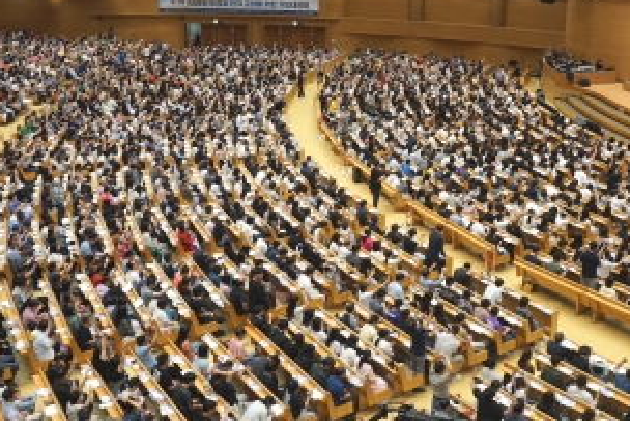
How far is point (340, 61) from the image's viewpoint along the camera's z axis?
2979 centimetres

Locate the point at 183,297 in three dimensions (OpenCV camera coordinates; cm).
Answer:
(-162, 108, 1016)

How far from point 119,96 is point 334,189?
8.82m

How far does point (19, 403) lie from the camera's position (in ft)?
25.4

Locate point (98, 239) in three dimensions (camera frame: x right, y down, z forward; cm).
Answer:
(-310, 40, 1177)

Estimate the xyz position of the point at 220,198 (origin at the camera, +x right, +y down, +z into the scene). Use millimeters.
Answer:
(-1583, -223, 13697)

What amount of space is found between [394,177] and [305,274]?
492 cm

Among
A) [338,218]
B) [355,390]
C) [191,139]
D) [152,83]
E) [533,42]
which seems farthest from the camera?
[533,42]

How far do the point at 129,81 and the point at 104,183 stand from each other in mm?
8599

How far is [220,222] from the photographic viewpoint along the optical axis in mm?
12134

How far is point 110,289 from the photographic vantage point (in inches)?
402

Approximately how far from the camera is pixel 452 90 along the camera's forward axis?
2247 cm

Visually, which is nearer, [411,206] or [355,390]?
[355,390]

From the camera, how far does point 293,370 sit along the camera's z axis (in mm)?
8516

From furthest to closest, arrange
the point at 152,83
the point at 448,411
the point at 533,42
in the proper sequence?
the point at 533,42
the point at 152,83
the point at 448,411

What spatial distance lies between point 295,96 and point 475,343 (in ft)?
52.6

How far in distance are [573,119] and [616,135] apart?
1923 millimetres

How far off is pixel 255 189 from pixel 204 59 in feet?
42.2

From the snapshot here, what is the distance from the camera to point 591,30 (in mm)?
23844

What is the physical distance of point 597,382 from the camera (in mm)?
8061

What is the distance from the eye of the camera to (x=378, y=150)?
16.6 meters

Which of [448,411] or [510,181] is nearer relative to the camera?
[448,411]

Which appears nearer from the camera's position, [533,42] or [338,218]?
[338,218]
